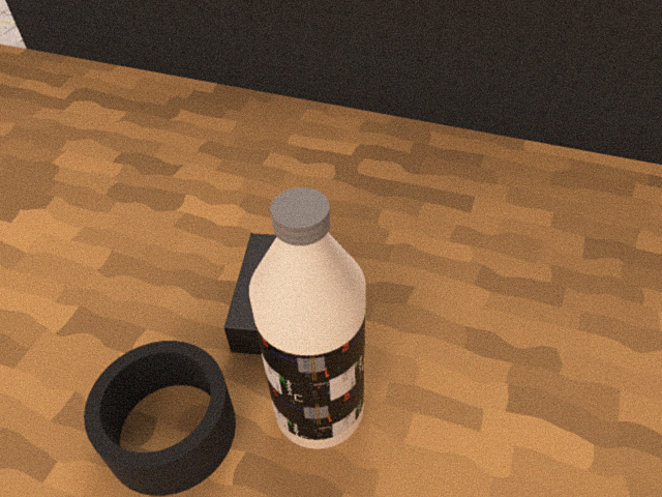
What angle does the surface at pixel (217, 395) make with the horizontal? 0 degrees.
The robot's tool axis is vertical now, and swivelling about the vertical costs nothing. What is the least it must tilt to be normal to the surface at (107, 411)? 90 degrees.
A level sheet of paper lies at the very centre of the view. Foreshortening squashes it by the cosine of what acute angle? 42 degrees.
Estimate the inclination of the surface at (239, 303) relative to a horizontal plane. 0 degrees.
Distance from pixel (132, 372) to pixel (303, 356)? 6.5 in.
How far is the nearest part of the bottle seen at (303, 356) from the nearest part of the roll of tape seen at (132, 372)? 1.2 in.
